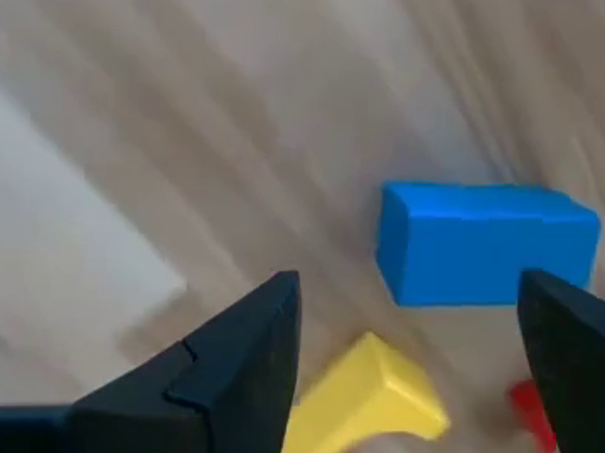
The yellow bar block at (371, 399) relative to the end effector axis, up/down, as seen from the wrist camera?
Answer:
Down by 6.6 centimetres.
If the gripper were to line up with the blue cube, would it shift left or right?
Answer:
Right.
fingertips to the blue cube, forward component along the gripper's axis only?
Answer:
4.7 centimetres.
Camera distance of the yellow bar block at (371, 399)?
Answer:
17.4 centimetres.
